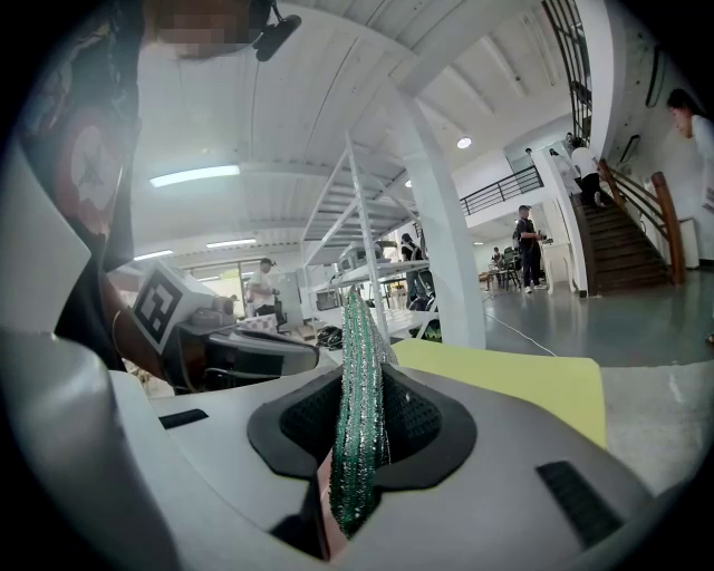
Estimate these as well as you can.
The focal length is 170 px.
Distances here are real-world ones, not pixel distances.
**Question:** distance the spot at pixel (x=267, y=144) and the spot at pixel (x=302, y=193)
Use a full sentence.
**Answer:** The 3D distance between the spot at pixel (x=267, y=144) and the spot at pixel (x=302, y=193) comes to 1.36 metres.

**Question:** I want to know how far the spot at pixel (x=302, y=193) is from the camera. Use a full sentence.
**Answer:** The z-distance from the camera to the spot at pixel (x=302, y=193) is 2.95 metres.

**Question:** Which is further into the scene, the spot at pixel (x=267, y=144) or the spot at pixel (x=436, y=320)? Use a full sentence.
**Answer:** Seen from the camera, of the spot at pixel (x=267, y=144) and the spot at pixel (x=436, y=320) the further one is the spot at pixel (x=267, y=144).

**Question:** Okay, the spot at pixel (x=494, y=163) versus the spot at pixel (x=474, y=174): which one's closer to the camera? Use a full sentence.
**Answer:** Measured from the camera, the closer of the spot at pixel (x=494, y=163) and the spot at pixel (x=474, y=174) is the spot at pixel (x=494, y=163).

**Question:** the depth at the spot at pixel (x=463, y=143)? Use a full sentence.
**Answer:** The spot at pixel (x=463, y=143) appears at a camera distance of 3.66 metres.

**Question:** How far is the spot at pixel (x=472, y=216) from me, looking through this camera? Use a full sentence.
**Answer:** The scene depth at the spot at pixel (x=472, y=216) is 5.04 metres.

